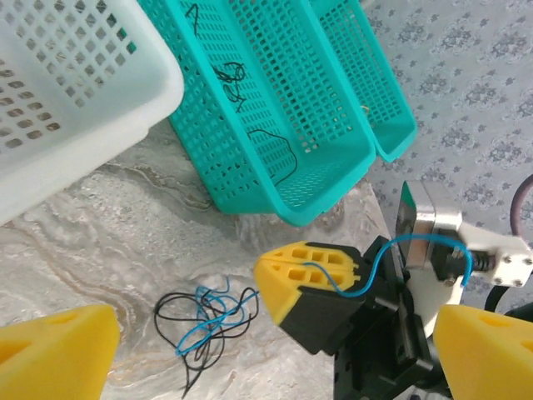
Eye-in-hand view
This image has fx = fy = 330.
Operator: Report fingertip-to-teal basket seen at (271, 124) range. In inches, please.
Robot: 16.1 inches
Operator: Depth of the white basket seen at (92, 77) from the viewer, in inches?
Robot: 9.7 inches
Operator: The gripper needs to line up with the white basket seen at (92, 77); what side-to-side move does that take, in inches?
Robot: left 5.5 inches
